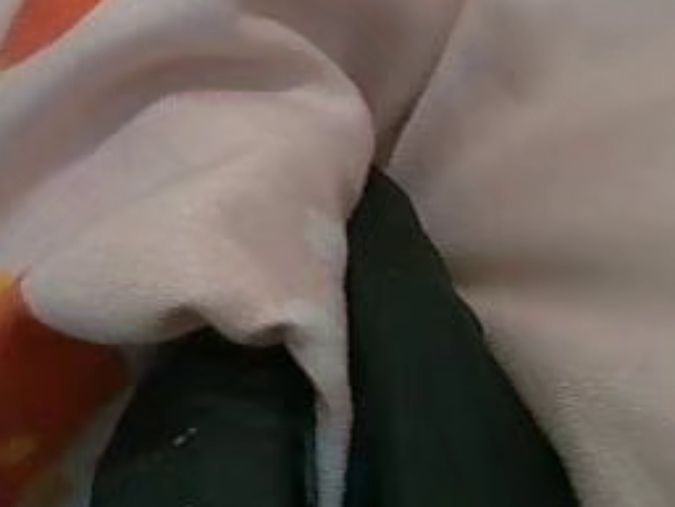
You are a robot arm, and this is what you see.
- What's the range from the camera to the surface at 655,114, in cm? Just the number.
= 9.0
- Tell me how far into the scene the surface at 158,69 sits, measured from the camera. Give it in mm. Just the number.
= 90
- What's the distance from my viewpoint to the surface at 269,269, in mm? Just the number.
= 72
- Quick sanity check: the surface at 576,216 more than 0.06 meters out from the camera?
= yes
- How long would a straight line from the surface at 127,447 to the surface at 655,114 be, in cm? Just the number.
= 5.0
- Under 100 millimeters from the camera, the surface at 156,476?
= yes
